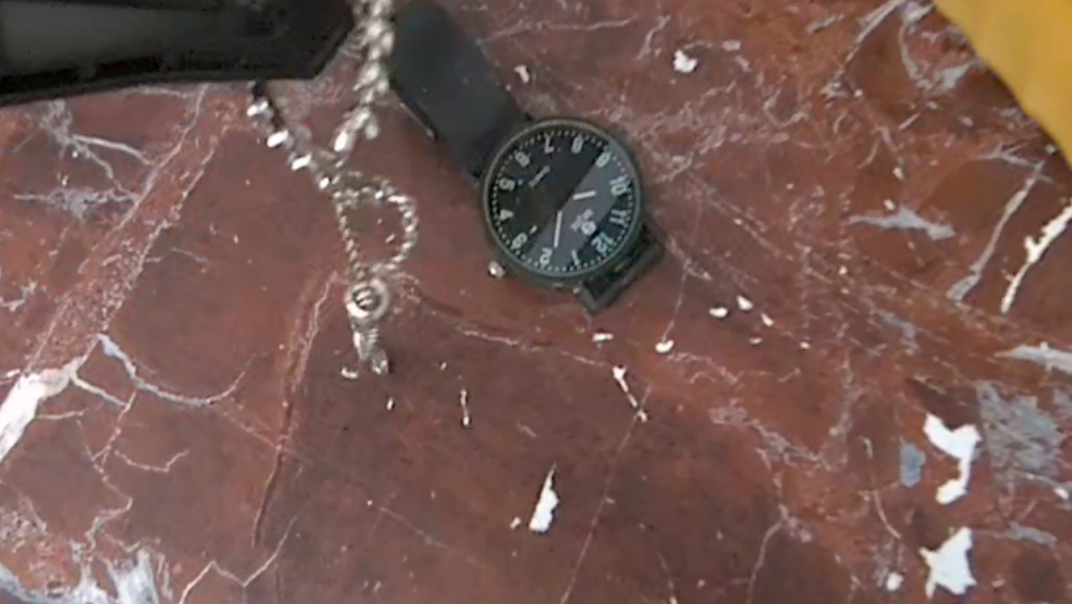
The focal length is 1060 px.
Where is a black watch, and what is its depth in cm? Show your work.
Position in the image: (550, 172)
Opposite edges: (390, 77), (649, 267)
Size in pixels = sqrt((649 - 390)**2 + (267 - 77)**2) = 321 px
Actual size ~ 7.7 cm
Distance = focal length * actual size / size in pixels = 1060 * 7.7 / 321 = 25.4 cm
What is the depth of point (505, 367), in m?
0.25
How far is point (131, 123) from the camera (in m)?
0.31
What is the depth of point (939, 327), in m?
0.24
